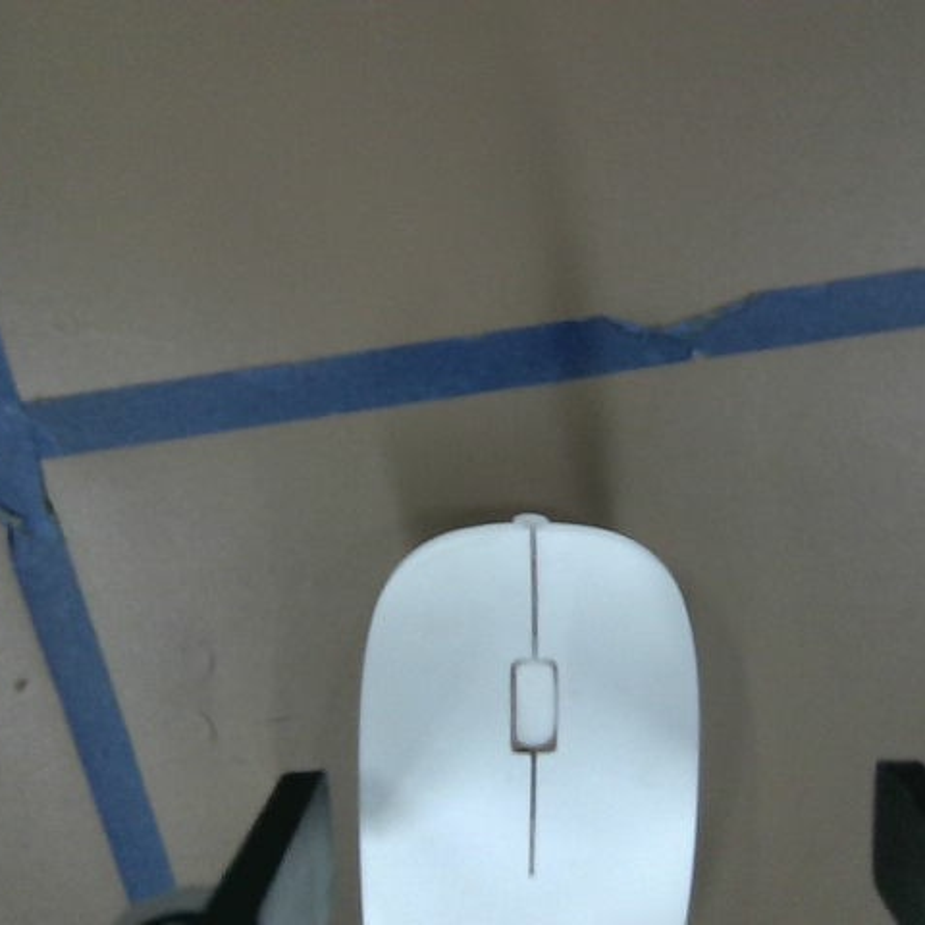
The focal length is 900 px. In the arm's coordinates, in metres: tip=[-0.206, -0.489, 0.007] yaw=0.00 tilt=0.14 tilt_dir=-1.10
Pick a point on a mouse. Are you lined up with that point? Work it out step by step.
Mouse: pixel (532, 731)
Spot straight below the gripper: (596, 785)
Gap right in the image ≈ -0.012 m
Gap up in the image ≈ 0.016 m
Image right, in the arm's axes = (cos(yaw), sin(yaw)) = (cos(0.00), sin(0.00)) = (1.000, 0.000)
Image up, in the arm's axes = (-sin(yaw), cos(yaw)) = (0.000, 1.000)
Move = gap right × image right + gap up × image up = -0.012 × (1.000, 0.000) + 0.016 × (0.000, 1.000) = (-0.012, 0.016) m
New position = tip + move = (-0.206, -0.489) + (-0.012, 0.016) = (-0.218, -0.473) m
Length of the move = √((-0.012)² + 0.016²) = 0.02000 m
Lined up (within 0.02 m)? 0.02000 ≥ 0.02, so no
